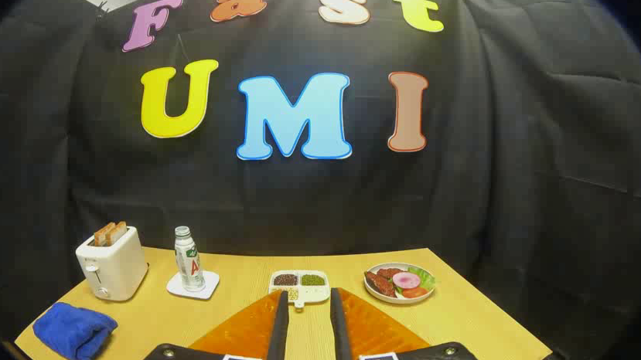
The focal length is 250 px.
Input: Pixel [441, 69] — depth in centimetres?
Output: approximately 55.3 cm
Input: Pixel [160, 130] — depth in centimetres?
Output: approximately 51.9 cm
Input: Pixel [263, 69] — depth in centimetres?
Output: approximately 53.0 cm
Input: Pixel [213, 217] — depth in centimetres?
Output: approximately 56.0 cm
